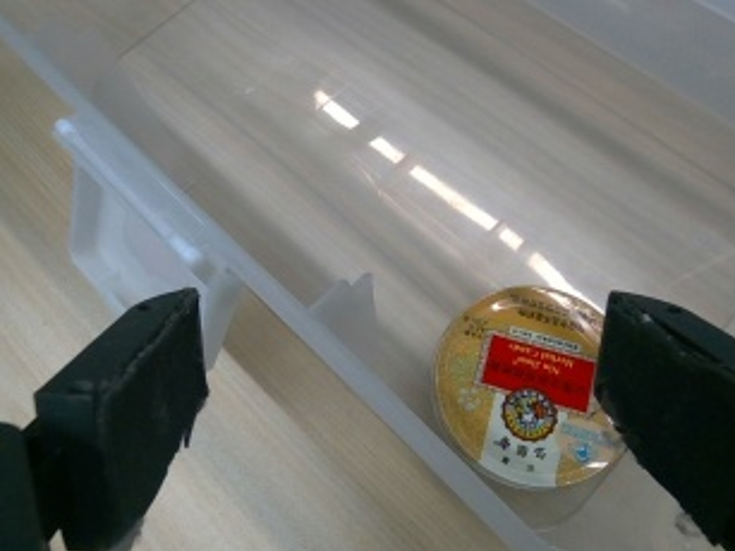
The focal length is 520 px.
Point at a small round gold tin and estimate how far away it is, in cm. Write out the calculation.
Location: (530, 384)
Opposite edges: (507, 288), (539, 487)
Size in the image = sqrt((539 - 507)**2 + (487 - 288)**2) = 202 px
Actual size ~ 6.7 cm
Depth = focal length * actual size / size in the image = 520 * 6.7 / 202 = 17.2 cm
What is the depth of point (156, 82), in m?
0.270
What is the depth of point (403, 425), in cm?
19.9
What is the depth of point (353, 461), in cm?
19.9
